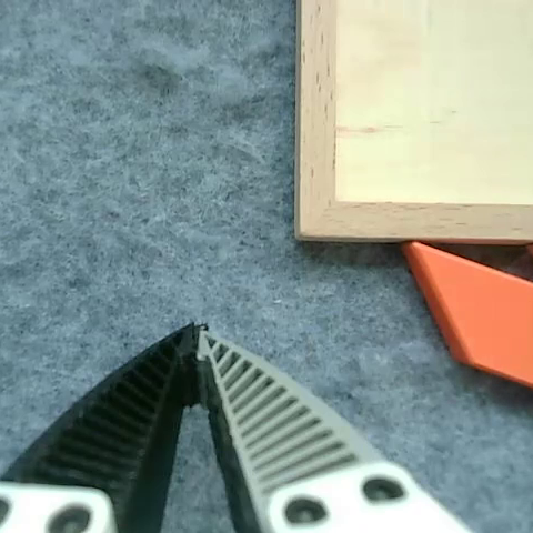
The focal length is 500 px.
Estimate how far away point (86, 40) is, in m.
0.140
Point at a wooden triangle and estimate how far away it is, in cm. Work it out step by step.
Location: (510, 327)
Endpoints: (476, 367), (509, 275)
Span in pixels = √((509 − 476)² + (367 − 275)²) = 98 px
Actual span ≈ 2.5 cm
Depth = focal length × actual span ÷ span in pixels = 500 × 2.5 ÷ 98 = 12.8 cm
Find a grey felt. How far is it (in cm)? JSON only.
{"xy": [81, 158], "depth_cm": 13.8}
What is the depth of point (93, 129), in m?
0.138
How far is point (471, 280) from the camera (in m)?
0.127
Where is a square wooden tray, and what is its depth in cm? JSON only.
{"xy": [439, 106], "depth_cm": 13.8}
